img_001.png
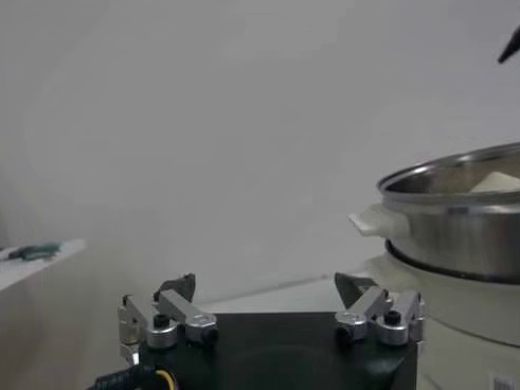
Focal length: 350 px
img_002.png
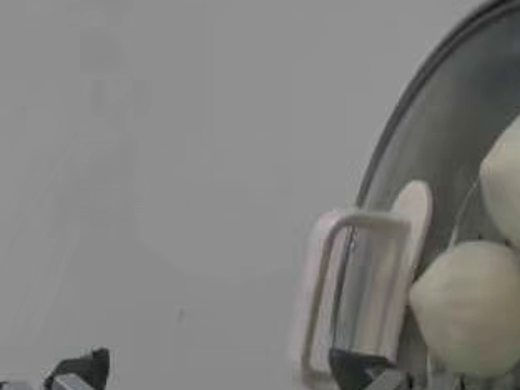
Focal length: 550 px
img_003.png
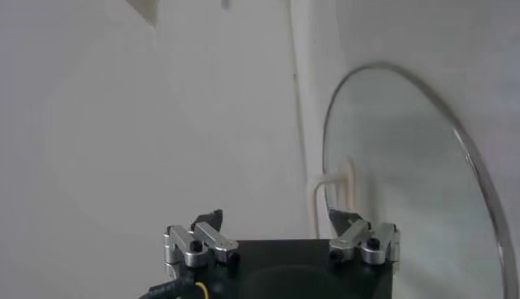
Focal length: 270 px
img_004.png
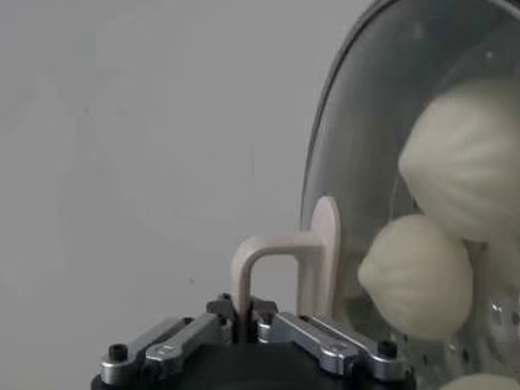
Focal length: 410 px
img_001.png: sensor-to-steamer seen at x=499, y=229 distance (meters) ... 0.261
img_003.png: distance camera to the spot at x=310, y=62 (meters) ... 0.424
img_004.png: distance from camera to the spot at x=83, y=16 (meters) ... 0.493
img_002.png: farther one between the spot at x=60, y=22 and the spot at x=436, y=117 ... spot at x=60, y=22
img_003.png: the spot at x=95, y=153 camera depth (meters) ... 0.498
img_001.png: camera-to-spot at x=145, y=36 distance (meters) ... 0.686
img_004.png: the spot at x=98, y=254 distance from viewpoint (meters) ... 0.519
